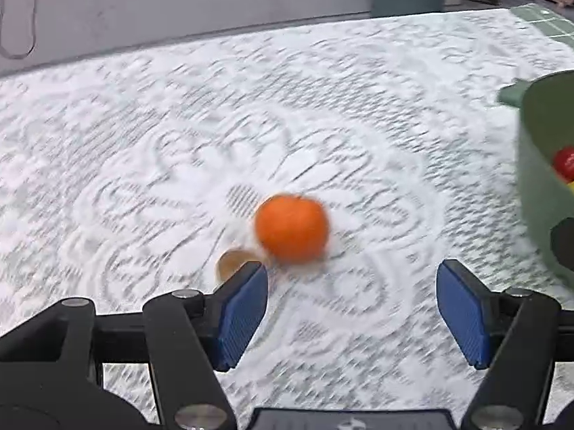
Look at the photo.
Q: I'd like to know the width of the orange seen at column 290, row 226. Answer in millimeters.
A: 42 mm
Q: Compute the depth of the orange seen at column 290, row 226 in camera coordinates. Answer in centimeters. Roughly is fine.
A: 28 cm
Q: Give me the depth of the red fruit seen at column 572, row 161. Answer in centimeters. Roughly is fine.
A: 35 cm
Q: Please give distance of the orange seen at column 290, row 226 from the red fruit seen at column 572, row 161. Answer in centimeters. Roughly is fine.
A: 21 cm
